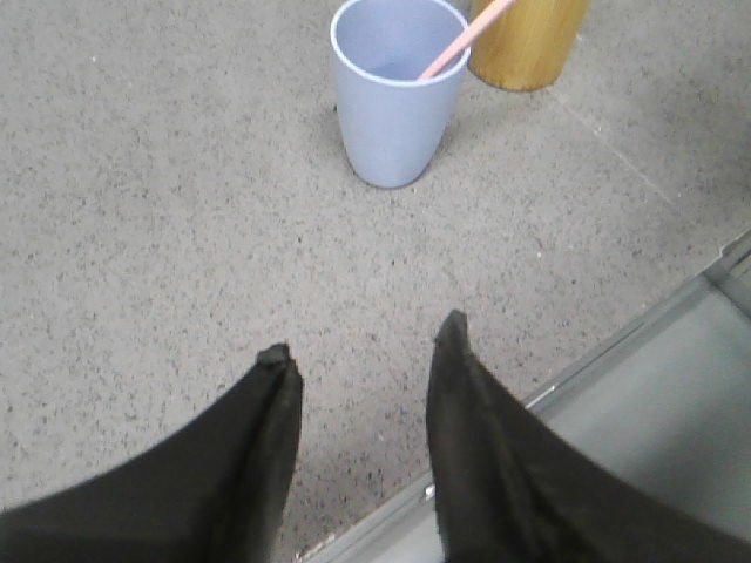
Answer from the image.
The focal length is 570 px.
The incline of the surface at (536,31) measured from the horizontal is 90 deg.
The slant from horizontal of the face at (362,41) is 86 deg.
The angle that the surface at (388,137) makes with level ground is 81 deg.
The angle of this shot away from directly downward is 29 deg.
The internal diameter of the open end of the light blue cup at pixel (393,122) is 7.1cm.
